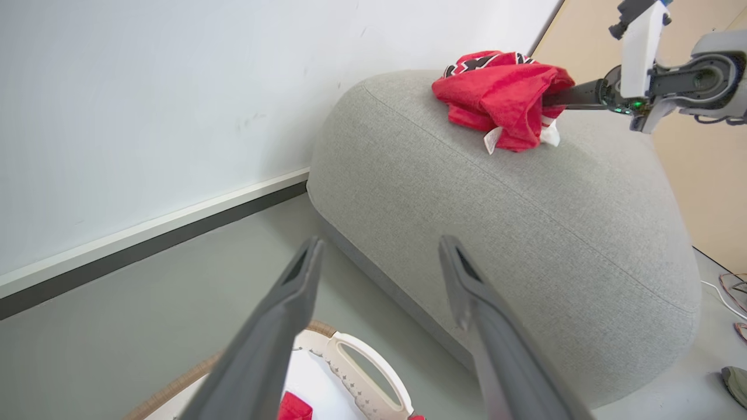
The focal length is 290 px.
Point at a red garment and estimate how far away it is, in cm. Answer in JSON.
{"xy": [491, 97], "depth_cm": 32.6}
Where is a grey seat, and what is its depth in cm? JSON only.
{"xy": [561, 213], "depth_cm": 31.5}
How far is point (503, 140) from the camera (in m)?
0.341
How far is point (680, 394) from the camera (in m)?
0.614
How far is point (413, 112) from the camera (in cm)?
38.0
